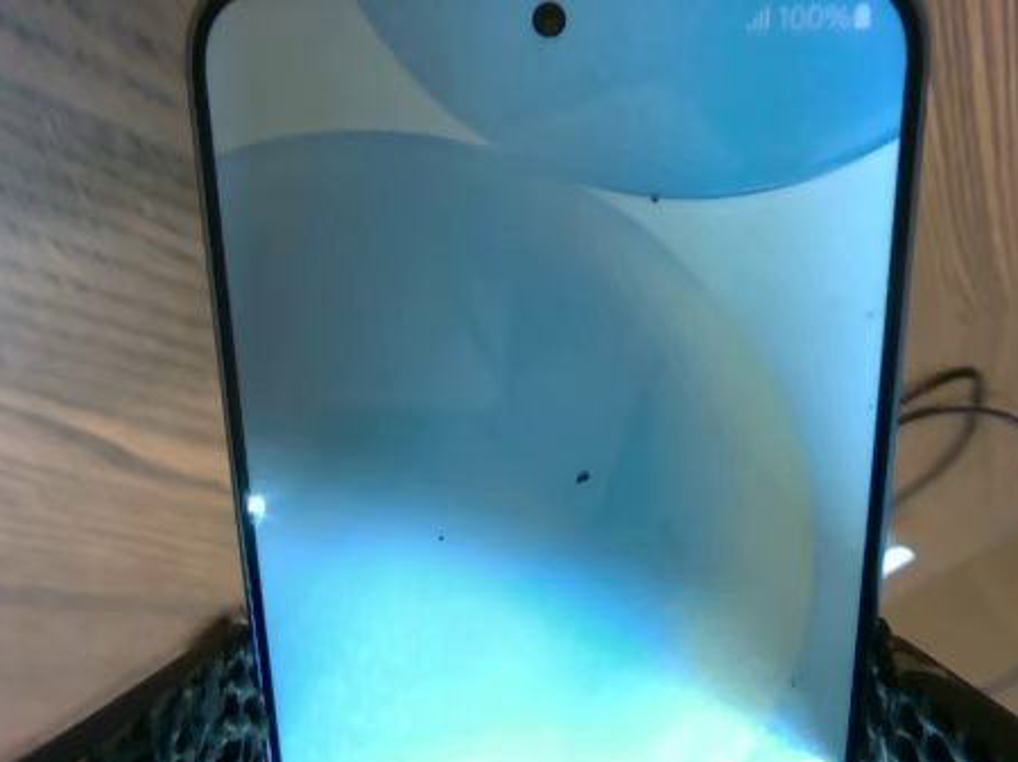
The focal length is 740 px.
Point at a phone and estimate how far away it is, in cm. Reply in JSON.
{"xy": [555, 453], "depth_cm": 8.3}
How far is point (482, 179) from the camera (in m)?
0.08
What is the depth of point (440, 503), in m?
0.08
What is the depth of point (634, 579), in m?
0.09
